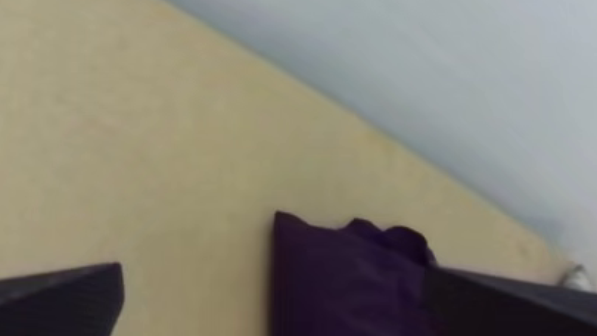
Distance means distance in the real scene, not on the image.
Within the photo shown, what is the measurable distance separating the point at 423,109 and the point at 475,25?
0.138m

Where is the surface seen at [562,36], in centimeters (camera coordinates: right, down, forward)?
(27.4, -13.3, 46.3)

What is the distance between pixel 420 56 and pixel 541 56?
0.135 meters

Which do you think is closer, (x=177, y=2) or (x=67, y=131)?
(x=67, y=131)

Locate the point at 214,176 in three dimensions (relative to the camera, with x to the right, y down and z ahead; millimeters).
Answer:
(-67, 7, 404)

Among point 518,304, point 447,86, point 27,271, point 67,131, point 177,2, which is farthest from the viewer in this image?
point 447,86

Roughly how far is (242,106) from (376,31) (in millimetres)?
154

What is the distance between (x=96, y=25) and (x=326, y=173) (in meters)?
0.249

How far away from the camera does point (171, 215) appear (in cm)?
36.8

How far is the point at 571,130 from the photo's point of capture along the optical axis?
594 millimetres

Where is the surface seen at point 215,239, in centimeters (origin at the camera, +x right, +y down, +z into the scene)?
(-6.3, 5.5, 38.5)

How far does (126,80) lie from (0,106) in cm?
10.5

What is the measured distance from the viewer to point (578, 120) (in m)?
0.576

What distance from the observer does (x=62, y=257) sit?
30.5 centimetres

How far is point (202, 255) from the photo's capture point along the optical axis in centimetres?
37.2

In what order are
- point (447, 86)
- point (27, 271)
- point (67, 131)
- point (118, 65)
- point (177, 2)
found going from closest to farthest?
point (27, 271) < point (67, 131) < point (118, 65) < point (177, 2) < point (447, 86)

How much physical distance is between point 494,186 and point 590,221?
26.1cm

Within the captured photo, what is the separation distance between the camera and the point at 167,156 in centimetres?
38.3

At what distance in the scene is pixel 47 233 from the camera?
0.304m

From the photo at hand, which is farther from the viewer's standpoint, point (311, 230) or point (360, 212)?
point (360, 212)

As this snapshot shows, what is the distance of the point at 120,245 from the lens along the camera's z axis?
13.16 inches

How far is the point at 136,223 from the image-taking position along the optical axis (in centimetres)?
34.8
